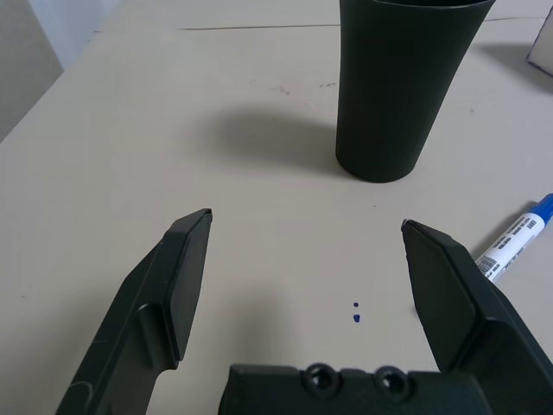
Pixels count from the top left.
What depth does the camera see the cup seen at (402, 87) at? Give it in m.

0.198m

The surface at (15, 336): more than 0.13m from the lens or not?

yes

What is the true 3D distance from the cup seen at (402, 87) to the surface at (202, 151)? Give it in m.

0.168m

For this photo, is the surface at (291, 150) or the surface at (354, 311) closer to the camera?

the surface at (354, 311)

How far from the camera would you say the surface at (252, 111) is? Give it in m.

0.337m

